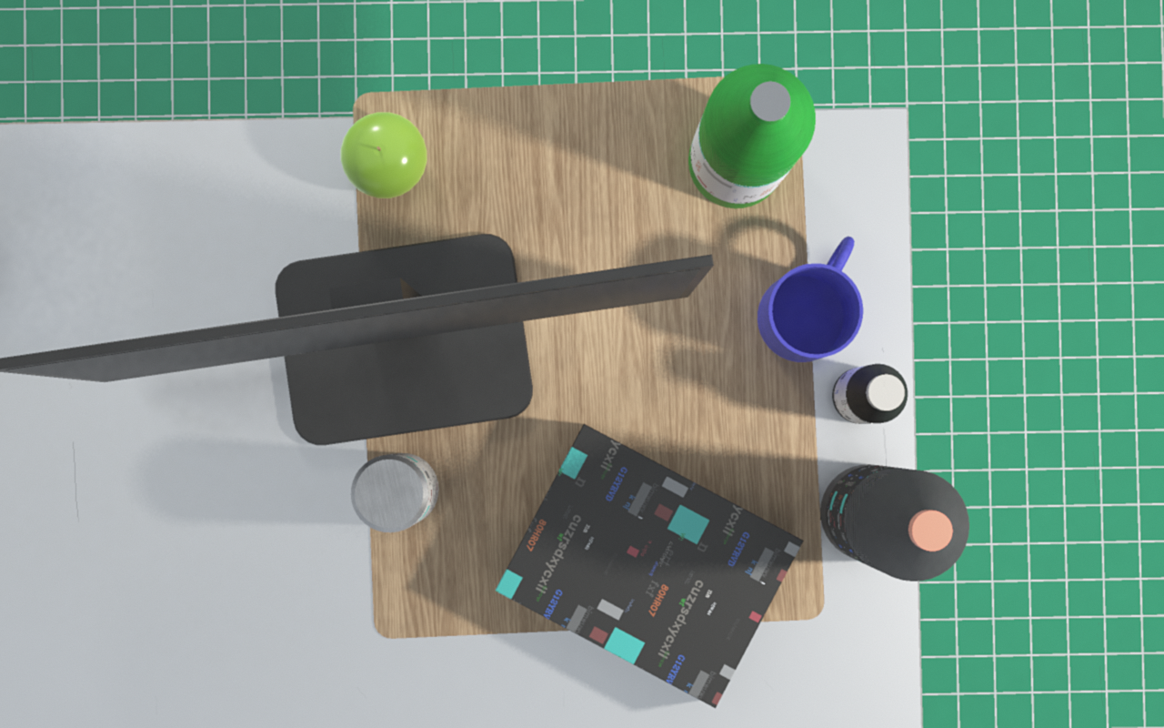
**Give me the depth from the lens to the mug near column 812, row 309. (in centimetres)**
Along the camera's viewing axis, the mug near column 812, row 309 is 171 cm out.

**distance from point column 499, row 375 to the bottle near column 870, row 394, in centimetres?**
In the real scene, point column 499, row 375 and the bottle near column 870, row 394 are separated by 34 cm, point to point.

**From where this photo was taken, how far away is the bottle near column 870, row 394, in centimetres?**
The image puts the bottle near column 870, row 394 at a depth of 156 cm.

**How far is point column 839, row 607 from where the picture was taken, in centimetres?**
From the look of it, point column 839, row 607 is 170 cm from the camera.

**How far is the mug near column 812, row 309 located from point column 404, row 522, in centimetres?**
The distance of the mug near column 812, row 309 from point column 404, row 522 is about 42 cm.

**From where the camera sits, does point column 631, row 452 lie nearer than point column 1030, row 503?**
yep

